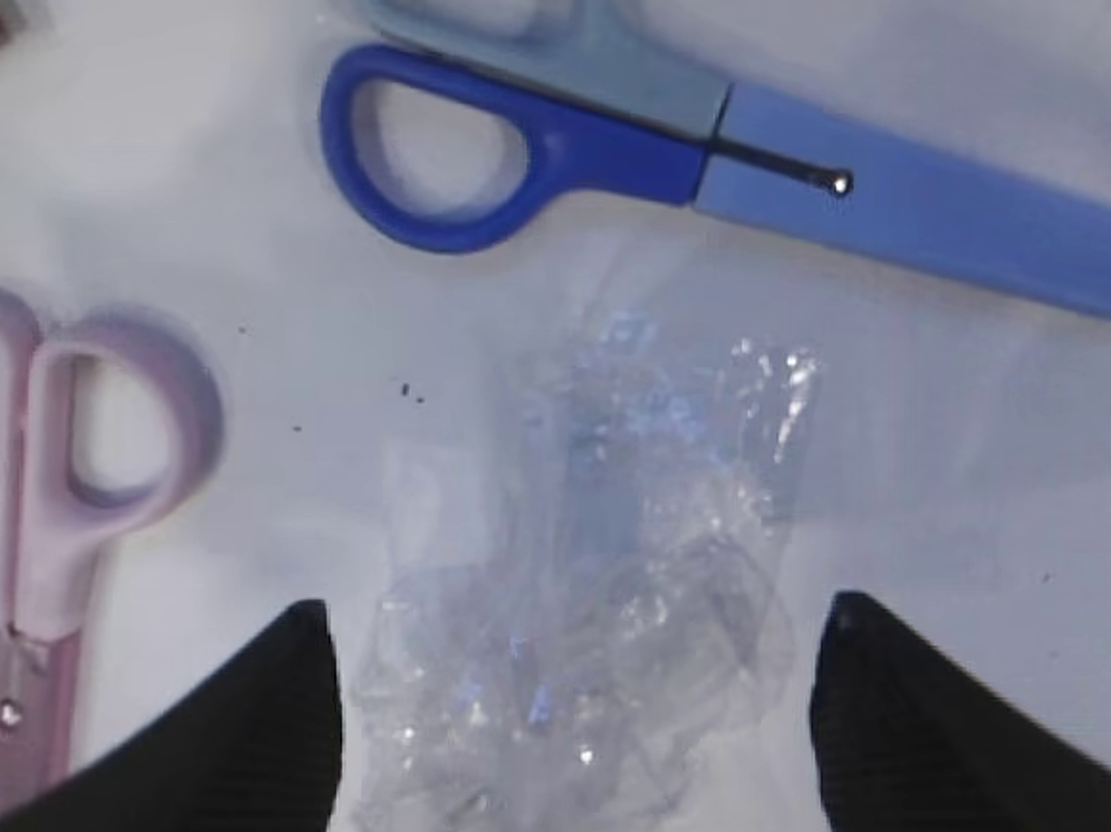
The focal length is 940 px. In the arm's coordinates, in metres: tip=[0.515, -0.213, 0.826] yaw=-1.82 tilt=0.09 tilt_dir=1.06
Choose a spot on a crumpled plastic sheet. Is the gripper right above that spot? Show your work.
Crumpled plastic sheet: at (577, 615)
Where the gripper would land: (585, 497)
Offset right in the image ≈ -0.001 m
Offset up in the image ≈ -0.022 m
Image right, in the arm's axes = (cos(yaw), sin(yaw)) = (cos(-1.82), sin(-1.82)) = (-0.247, -0.969)
Image up, in the arm's axes = (-sin(yaw), cos(yaw)) = (0.969, -0.247)
Move = offset right × image right + offset up × image up = -0.001 × (-0.247, -0.969) + (-0.022) × (0.969, -0.247) = (-0.021, 0.006) m
New position = tip + move = (0.515, -0.213) + (-0.021, 0.006) = (0.494, -0.207) m
Length of the move = √((-0.021)² + 0.006²) = 0.022 m
Lined up (within 0.02 m)? 0.022 ≥ 0.02, so no
